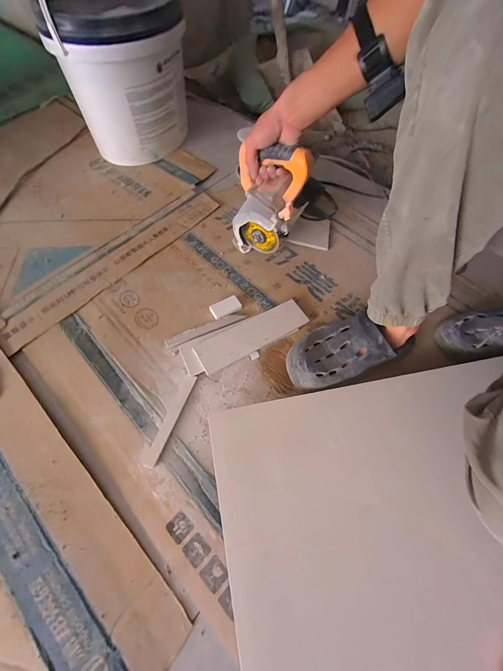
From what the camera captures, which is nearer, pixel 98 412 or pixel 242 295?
pixel 98 412

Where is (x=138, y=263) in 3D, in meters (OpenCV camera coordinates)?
(-0.258, -0.164, 0.618)

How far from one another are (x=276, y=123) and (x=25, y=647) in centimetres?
81.2

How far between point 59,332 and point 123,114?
577 mm

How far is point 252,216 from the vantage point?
0.527 meters

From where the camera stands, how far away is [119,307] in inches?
22.27

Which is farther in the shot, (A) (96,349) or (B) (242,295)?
(B) (242,295)

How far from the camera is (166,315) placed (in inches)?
22.29

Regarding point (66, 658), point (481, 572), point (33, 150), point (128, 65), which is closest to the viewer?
point (66, 658)

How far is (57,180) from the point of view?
713mm

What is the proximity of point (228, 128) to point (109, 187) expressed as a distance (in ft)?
1.593

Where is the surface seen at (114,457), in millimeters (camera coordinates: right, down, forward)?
(-220, 195, 432)

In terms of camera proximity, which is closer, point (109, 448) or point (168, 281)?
point (109, 448)

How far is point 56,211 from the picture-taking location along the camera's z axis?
0.677 metres

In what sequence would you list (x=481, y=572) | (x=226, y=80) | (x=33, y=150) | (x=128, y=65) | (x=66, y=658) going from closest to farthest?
(x=66, y=658)
(x=481, y=572)
(x=128, y=65)
(x=33, y=150)
(x=226, y=80)

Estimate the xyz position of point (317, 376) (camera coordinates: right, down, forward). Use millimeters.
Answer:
(110, 70, 454)

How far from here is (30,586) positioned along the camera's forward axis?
354mm

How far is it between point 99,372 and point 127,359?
0.052m

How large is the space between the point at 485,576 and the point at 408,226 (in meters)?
0.535

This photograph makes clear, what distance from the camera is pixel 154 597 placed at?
36.2 centimetres

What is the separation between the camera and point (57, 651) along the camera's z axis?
0.330 metres

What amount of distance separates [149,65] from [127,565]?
1.003 m

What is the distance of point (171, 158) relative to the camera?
0.822m
